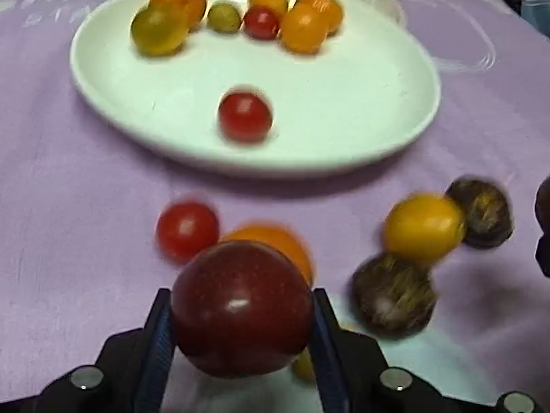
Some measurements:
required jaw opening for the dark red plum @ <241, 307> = 3.5 cm
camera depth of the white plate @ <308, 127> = 25.9 cm
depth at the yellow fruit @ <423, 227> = 18.6 cm
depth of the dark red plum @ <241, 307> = 9.4 cm
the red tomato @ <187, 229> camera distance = 18.1 cm
